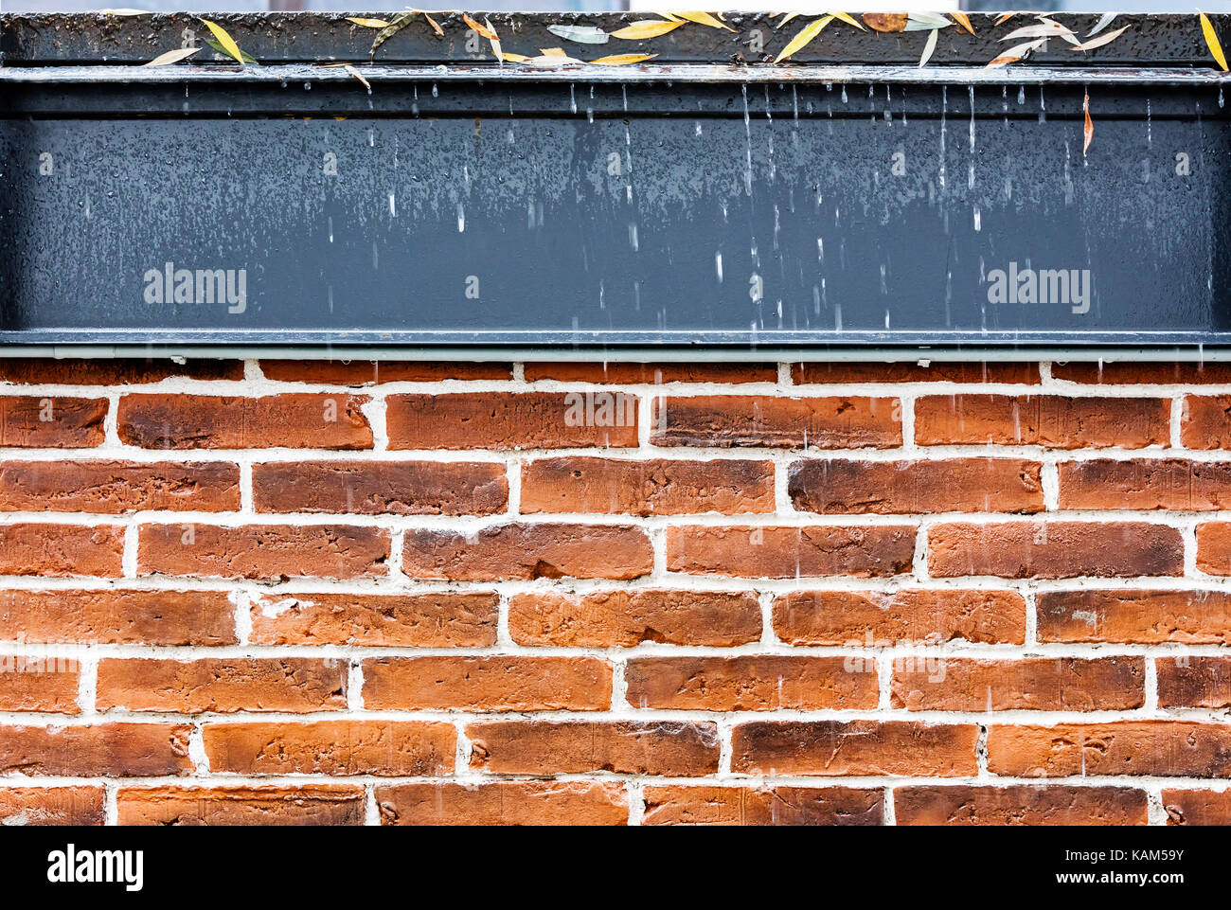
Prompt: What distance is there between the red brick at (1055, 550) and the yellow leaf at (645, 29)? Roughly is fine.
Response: about 0.55 m

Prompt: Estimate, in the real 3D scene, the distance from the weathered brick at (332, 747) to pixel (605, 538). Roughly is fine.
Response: about 0.29 m

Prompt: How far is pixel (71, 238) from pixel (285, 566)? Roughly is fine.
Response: about 0.33 m

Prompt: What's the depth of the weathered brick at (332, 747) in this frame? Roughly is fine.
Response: about 0.84 m

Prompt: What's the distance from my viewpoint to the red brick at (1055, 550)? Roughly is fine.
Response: about 0.83 m

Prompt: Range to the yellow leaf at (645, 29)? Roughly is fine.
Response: about 0.82 m

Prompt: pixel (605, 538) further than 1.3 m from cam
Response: no

